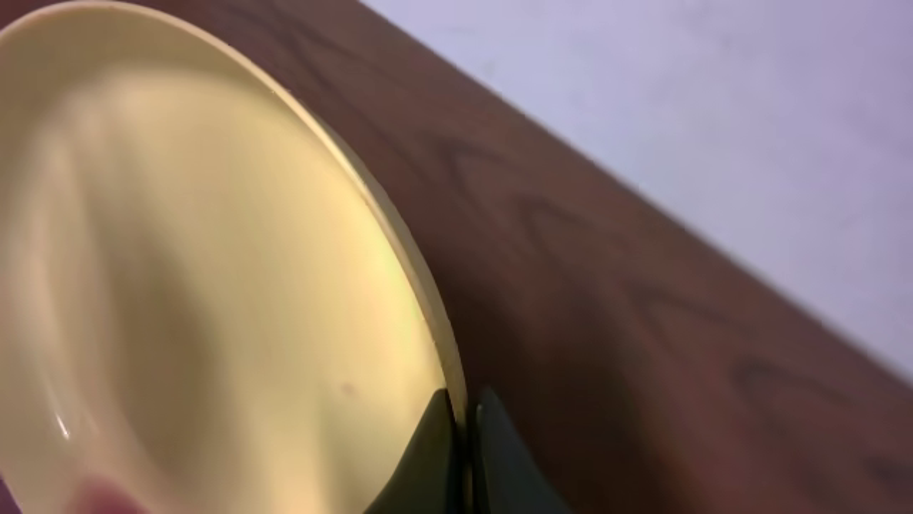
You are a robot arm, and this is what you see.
> From the fingertips, how far forward (along the gripper axis) is the yellow plate @ (x=226, y=337)?
3.5 cm.
> My fingers vs the yellow plate @ (x=226, y=337): how far apart, left to right?
Left: 6.3 cm.
